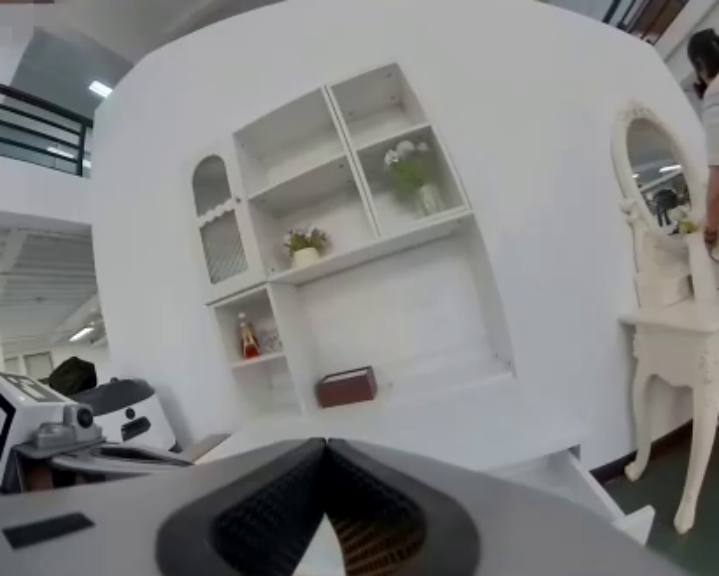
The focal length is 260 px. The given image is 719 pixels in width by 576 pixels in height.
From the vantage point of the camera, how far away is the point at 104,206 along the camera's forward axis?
4.785 ft

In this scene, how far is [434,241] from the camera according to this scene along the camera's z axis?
1.019 metres

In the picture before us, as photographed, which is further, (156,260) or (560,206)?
(156,260)

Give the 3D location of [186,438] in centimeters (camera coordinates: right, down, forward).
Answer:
(-99.8, 86.8, 120.5)

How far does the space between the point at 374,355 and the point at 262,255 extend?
577 millimetres

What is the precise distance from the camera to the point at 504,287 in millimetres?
741

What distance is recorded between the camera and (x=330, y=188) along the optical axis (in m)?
1.039

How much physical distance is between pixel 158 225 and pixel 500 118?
1.819 m

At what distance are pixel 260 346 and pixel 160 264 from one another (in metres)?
0.867

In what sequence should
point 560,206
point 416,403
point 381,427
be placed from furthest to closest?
point 560,206 → point 416,403 → point 381,427

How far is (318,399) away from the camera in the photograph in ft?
3.067

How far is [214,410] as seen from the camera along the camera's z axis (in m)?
1.168

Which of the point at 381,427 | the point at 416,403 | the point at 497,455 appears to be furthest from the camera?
the point at 416,403

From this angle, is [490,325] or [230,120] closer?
[490,325]

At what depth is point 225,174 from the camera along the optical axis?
0.935m

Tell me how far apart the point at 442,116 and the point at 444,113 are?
0.065 ft

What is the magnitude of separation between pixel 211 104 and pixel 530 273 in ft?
5.962

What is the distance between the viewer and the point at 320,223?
1.095 metres

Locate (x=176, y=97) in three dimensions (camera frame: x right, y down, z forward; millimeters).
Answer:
(-1162, -1297, 1319)

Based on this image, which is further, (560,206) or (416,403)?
(560,206)

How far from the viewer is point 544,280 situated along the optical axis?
91.3 cm

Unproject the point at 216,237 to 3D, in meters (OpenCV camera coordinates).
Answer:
(-0.544, -0.201, 0.929)

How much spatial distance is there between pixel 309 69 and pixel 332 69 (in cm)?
12.4
